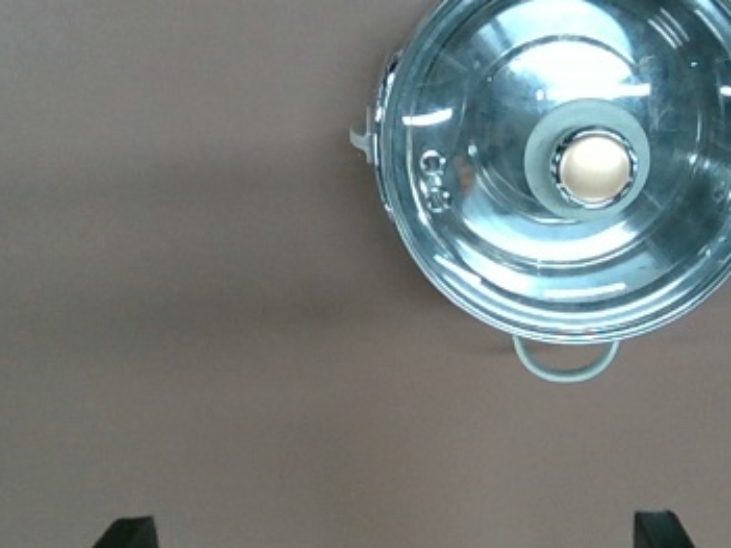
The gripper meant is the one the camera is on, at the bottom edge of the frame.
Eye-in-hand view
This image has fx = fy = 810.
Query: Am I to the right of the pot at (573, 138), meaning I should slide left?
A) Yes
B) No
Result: B
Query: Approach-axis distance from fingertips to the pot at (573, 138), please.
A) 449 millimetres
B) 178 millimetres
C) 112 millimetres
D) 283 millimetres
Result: D
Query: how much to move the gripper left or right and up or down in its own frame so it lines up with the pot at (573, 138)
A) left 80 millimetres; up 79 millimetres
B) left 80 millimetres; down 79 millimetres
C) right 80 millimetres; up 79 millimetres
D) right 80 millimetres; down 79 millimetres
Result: C
